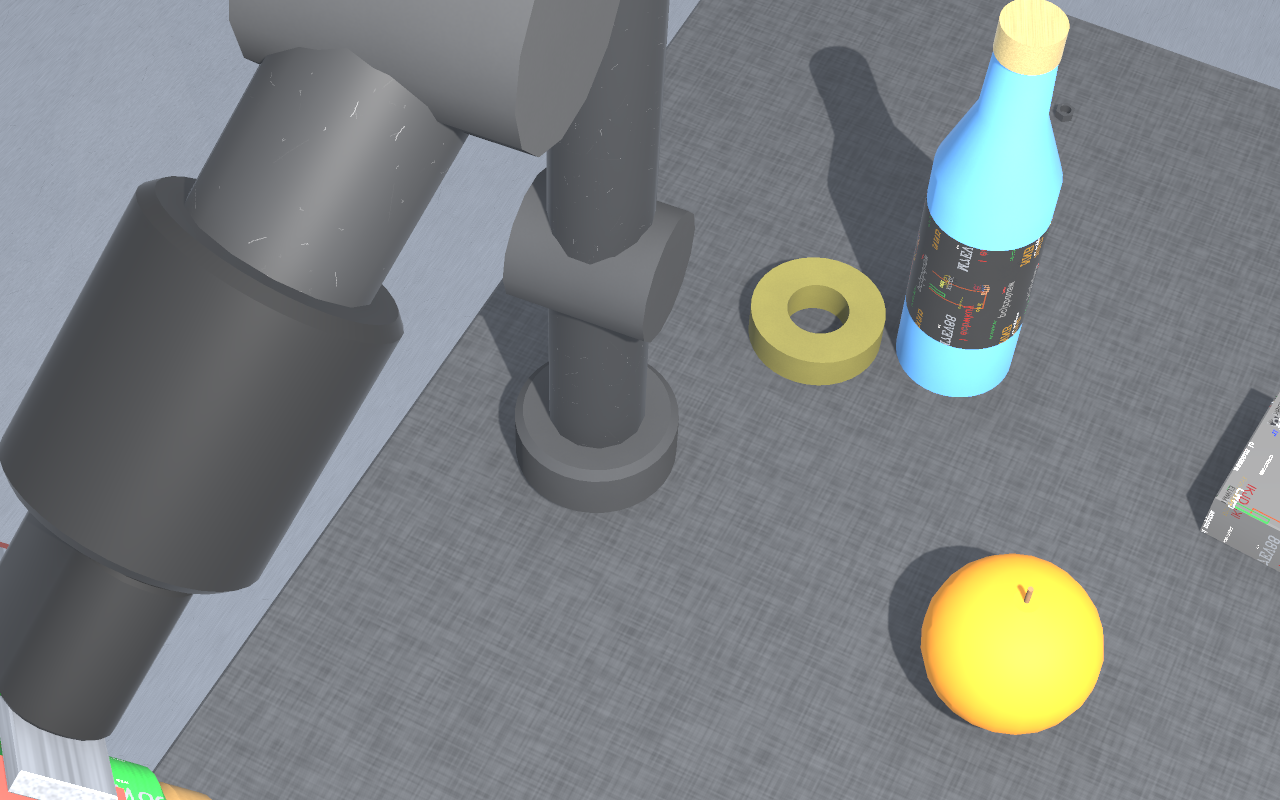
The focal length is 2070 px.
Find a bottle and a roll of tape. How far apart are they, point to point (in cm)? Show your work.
Bottle: pixel (987, 214), depth ≈ 94.5 cm
Roll of tape: pixel (806, 347), depth ≈ 104.9 cm
Difference across the image ≈ 9.4 cm
Depth difference = 104.9 - 94.5 = 10.4 cm
Straight-line distance = sqrt(difference across the image^2 + depth difference^2) = sqrt(9.4^2 + 10.4^2) = 14.0 cm
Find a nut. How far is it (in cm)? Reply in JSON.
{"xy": [1064, 108], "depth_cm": 117.6}
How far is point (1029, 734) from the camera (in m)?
0.945
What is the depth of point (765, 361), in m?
1.063
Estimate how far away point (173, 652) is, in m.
1.908
